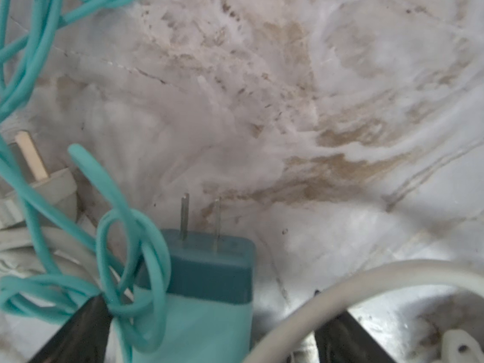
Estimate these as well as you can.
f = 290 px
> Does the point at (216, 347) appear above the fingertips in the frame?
No.
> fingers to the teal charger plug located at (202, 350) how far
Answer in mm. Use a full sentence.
The teal charger plug located at (202, 350) sits 12 mm from the gripper's fingertips.
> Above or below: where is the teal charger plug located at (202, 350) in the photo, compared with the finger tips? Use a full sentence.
The teal charger plug located at (202, 350) appears below the finger tips in the photo.
